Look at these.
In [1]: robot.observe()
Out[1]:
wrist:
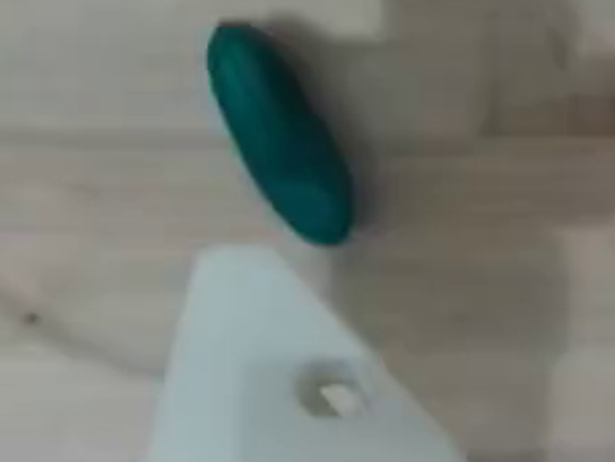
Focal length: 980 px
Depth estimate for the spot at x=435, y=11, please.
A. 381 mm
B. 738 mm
A
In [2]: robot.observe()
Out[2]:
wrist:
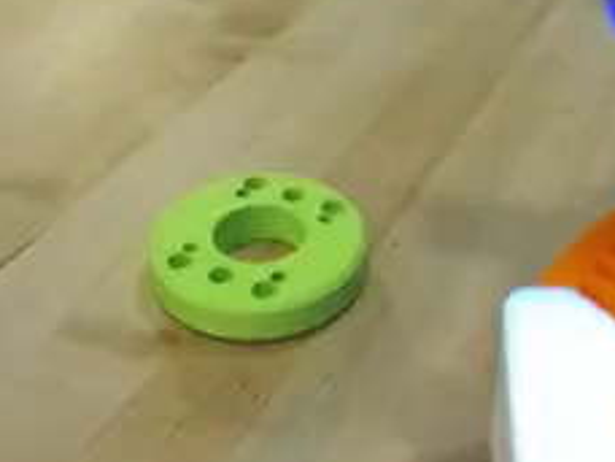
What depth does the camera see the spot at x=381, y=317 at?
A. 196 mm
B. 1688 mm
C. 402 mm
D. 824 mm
C
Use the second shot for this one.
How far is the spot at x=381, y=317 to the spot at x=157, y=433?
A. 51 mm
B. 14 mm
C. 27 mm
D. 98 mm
D
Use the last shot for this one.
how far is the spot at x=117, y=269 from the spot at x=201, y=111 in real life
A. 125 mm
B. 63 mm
A
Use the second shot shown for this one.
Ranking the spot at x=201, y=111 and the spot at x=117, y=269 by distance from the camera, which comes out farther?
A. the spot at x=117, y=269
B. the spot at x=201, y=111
B
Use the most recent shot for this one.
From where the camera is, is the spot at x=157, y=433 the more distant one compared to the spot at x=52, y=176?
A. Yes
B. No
B
